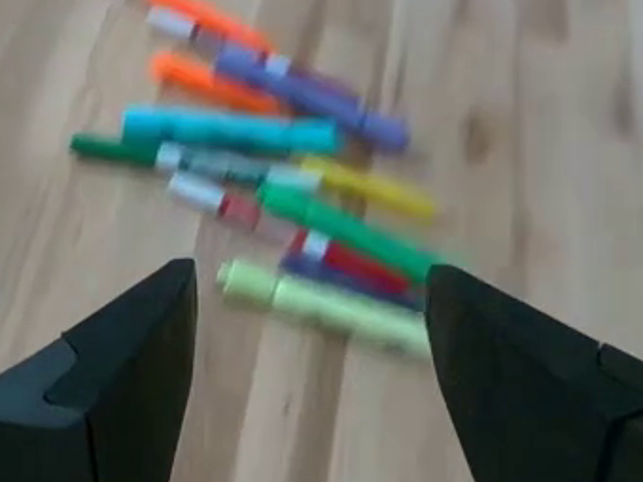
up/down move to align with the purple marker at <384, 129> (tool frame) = down 4 centimetres
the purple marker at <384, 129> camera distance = 36 centimetres
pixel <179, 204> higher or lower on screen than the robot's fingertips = higher
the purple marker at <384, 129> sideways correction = right 6 centimetres
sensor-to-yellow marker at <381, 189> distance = 35 centimetres
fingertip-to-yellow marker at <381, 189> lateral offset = right 5 centimetres
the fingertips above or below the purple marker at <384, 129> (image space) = below
